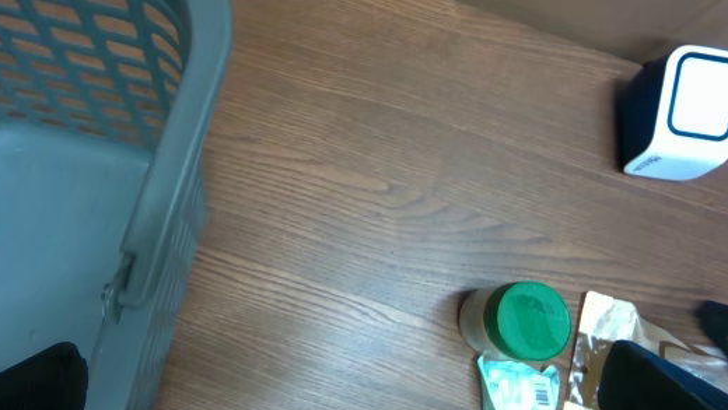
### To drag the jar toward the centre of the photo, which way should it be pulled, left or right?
Left

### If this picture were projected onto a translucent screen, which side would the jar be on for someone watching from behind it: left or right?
Left

